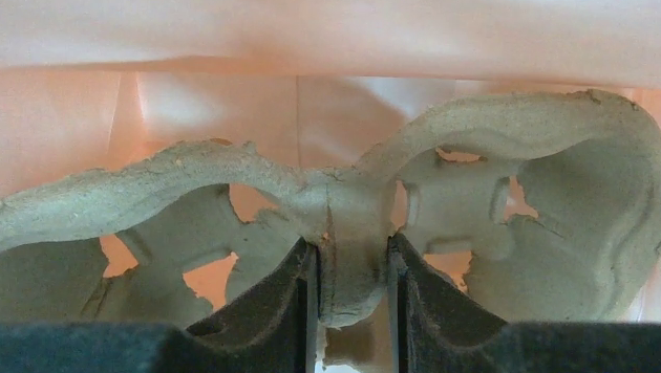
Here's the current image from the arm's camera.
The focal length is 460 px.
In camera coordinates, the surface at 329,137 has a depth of 21 centimeters.
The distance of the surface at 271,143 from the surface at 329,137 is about 3 centimeters.
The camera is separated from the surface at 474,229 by 17 centimeters.
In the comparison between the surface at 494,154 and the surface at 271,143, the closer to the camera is the surface at 494,154.
